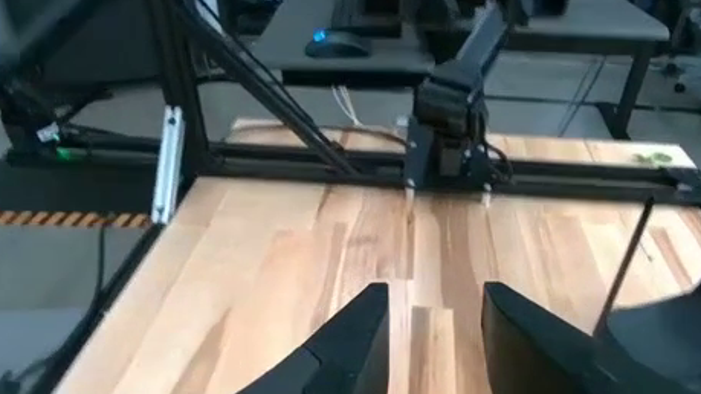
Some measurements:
the spot at pixel [264, 345] depth (from camera): 49 cm
the spot at pixel [413, 238] depth (from camera): 62 cm
true distance the spot at pixel [289, 49] to the spot at pixel [413, 238]: 56 cm
the spot at pixel [692, 330] observed depth: 40 cm
farther from camera (the spot at pixel [521, 115] vs the spot at pixel [40, 23]): The spot at pixel [521, 115]
viewer distance to the spot at pixel [289, 49]: 101 cm
depth to the spot at pixel [266, 180]: 74 cm
true distance the spot at pixel [266, 180] to the spot at pixel [521, 115]: 240 cm
